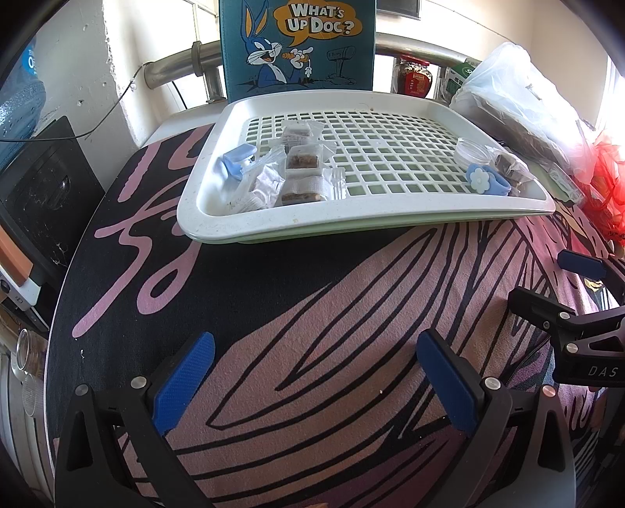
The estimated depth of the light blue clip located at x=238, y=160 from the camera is 15.2cm.
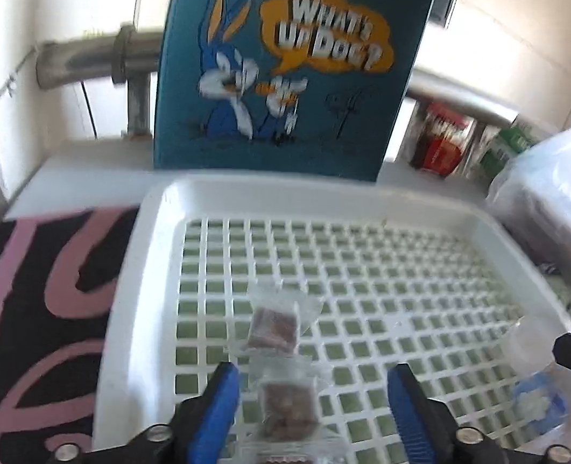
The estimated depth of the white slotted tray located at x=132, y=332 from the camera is 12.8cm.
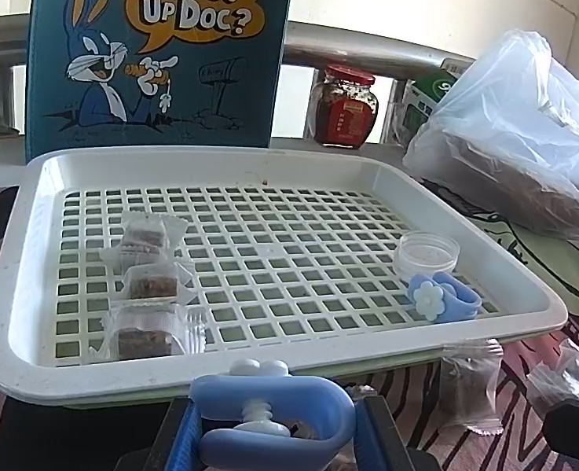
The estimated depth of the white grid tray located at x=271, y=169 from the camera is 40.7cm.
